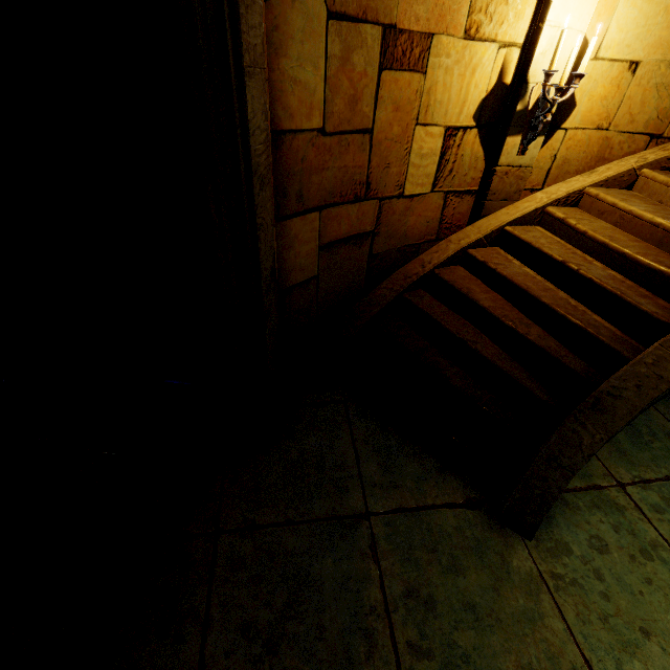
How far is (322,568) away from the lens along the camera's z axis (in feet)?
7.48

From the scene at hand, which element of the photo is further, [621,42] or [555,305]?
[621,42]

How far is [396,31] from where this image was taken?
2590mm

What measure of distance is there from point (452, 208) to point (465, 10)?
172 centimetres

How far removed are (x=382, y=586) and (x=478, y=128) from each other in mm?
4190

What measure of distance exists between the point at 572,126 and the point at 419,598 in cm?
476

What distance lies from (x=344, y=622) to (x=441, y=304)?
9.67ft

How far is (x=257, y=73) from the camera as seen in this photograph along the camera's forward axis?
1.78m

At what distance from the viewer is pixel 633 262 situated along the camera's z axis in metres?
2.89

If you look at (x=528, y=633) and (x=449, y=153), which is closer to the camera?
(x=528, y=633)

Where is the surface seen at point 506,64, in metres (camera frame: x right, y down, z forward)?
(1.63, -2.57, 3.18)

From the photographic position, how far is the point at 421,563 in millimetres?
2342

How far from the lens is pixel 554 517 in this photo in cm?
265

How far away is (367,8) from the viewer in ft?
7.75

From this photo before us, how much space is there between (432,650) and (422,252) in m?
3.69

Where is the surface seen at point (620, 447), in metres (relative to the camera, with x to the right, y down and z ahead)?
(2.74, 1.08, 3.21)

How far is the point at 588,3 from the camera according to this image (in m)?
2.94

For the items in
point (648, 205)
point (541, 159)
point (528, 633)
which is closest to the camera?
point (528, 633)

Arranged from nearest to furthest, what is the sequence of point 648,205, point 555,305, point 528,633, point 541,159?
1. point 528,633
2. point 555,305
3. point 648,205
4. point 541,159

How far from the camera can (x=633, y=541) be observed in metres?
2.55

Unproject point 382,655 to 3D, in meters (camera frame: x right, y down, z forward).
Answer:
(0.28, 1.88, 1.96)

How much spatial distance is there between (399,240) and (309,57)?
2055 millimetres

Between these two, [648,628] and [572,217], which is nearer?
[648,628]
